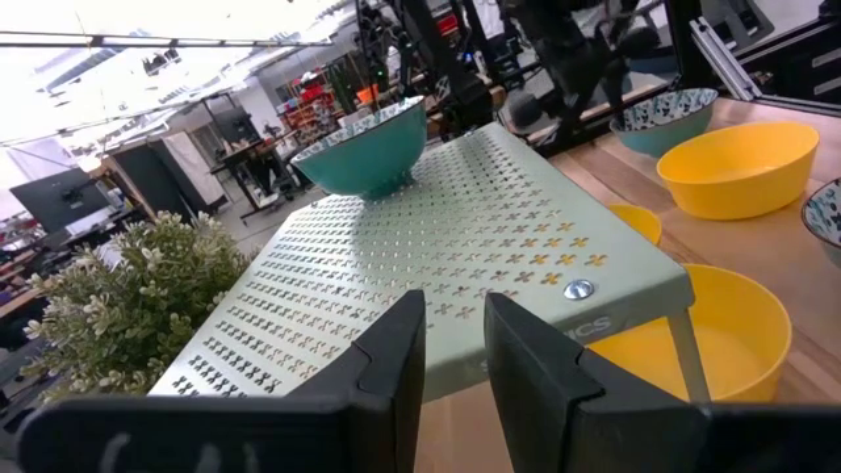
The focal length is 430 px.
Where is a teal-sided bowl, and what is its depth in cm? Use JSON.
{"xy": [358, 163], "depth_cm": 31.3}
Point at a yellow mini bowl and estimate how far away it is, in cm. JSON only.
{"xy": [719, 188], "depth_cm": 34.9}
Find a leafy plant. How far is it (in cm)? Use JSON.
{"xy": [129, 308], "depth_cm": 30.9}
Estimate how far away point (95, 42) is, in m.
3.637
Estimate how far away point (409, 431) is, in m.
0.072
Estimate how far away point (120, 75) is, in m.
3.770
